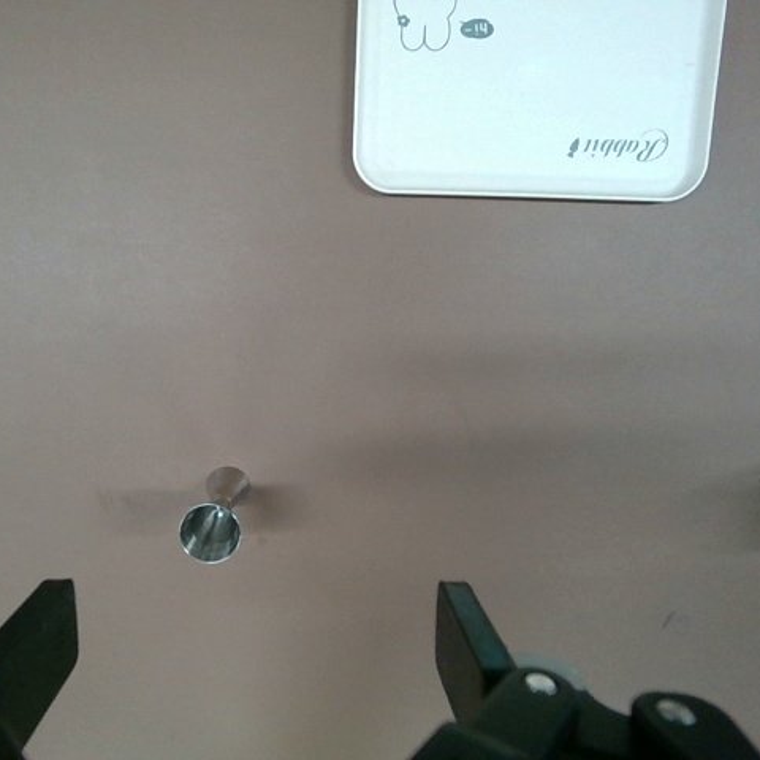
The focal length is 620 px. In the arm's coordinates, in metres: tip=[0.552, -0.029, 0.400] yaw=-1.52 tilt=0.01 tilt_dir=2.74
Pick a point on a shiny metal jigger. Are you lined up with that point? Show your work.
Shiny metal jigger: at (211, 529)
Spot straight below the gripper: (286, 411)
Gap right in the image: about -0.059 m
Gap up in the image: about -0.080 m
Image right, in the arm's axes = (cos(yaw), sin(yaw)) = (cos(-1.52), sin(-1.52)) = (0.051, -0.999)
Image up, in the arm's axes = (-sin(yaw), cos(yaw)) = (0.999, 0.051)
Move = gap right * image right + gap up * image up = -0.059 * (0.051, -0.999) + (-0.080) * (0.999, 0.051) = (-0.083, 0.055) m
New position = tip + move = (0.552, -0.029) + (-0.083, 0.055) = (0.469, 0.026) m
Distance to move = sqrt((-0.083)^2 + 0.055^2) = 0.100 m
Lined up (within 0.02 m)? 0.100 >= 0.02, so no
